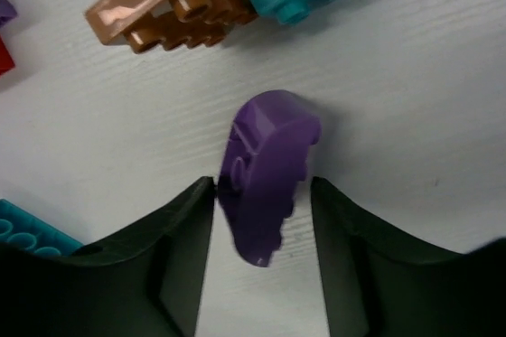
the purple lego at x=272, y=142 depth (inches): 5
